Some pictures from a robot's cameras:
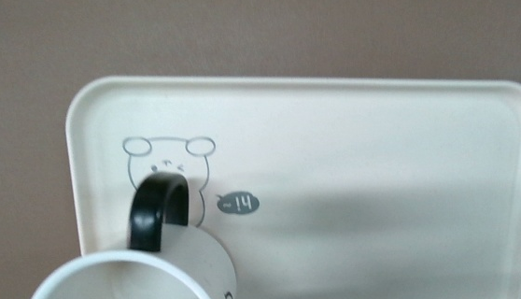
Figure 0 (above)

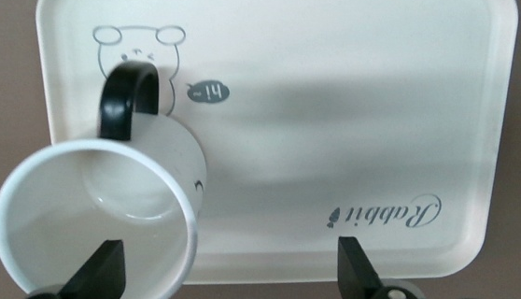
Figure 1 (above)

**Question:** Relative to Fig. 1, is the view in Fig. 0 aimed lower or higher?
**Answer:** higher

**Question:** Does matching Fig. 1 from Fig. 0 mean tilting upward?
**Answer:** no

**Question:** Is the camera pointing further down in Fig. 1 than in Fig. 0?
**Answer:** yes

